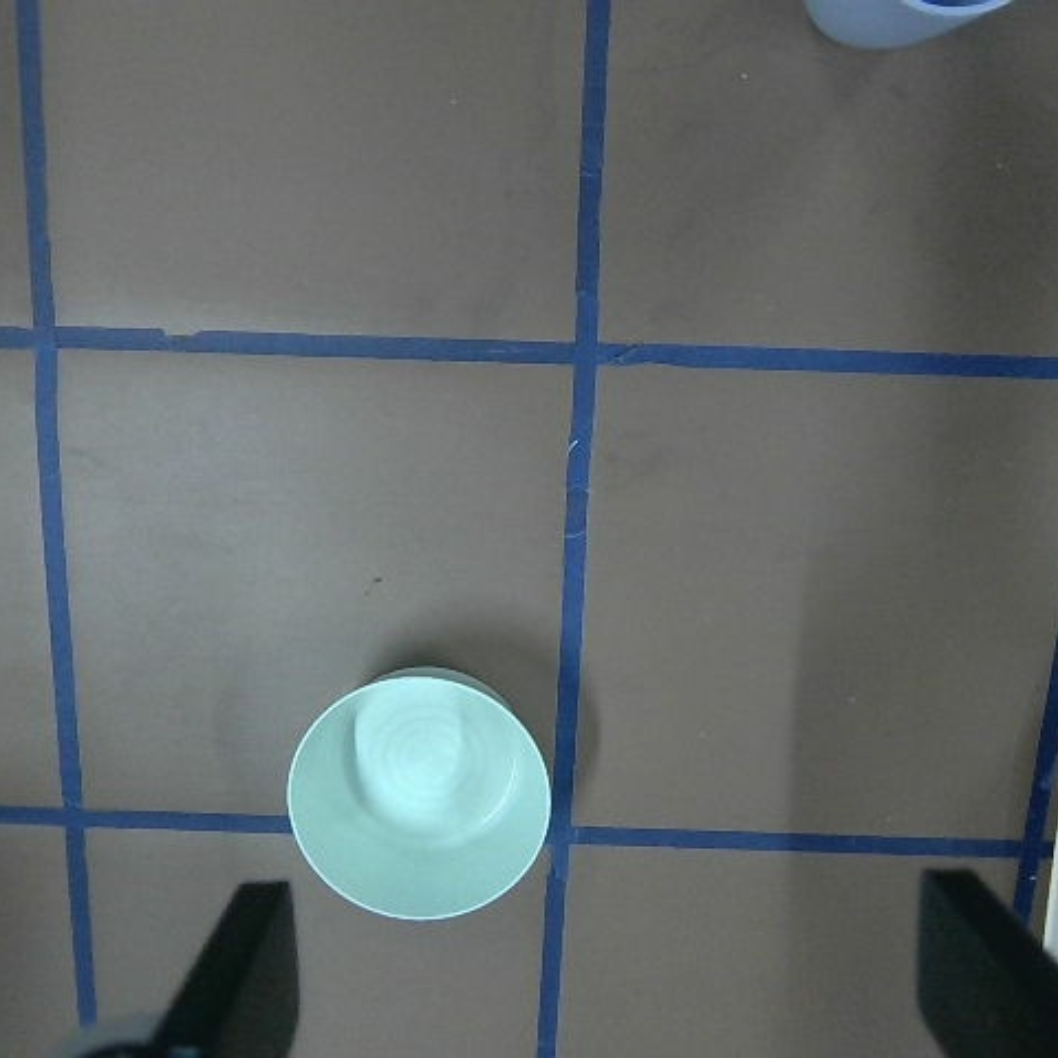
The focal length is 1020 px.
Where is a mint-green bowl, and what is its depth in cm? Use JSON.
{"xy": [419, 781], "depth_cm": 50.9}
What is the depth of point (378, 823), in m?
0.510
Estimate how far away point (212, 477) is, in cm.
47.7
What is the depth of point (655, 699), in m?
0.498
